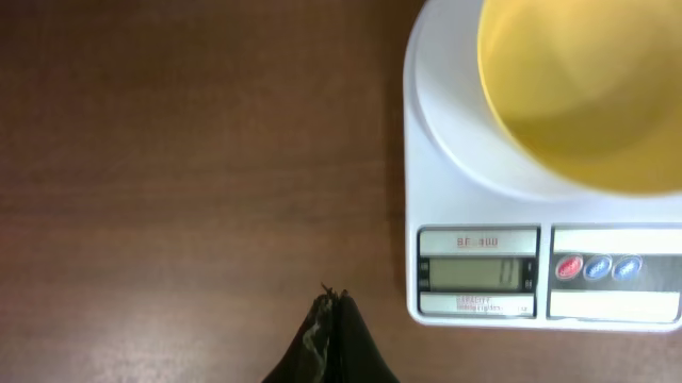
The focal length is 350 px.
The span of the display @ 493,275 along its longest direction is 2.0 inches.
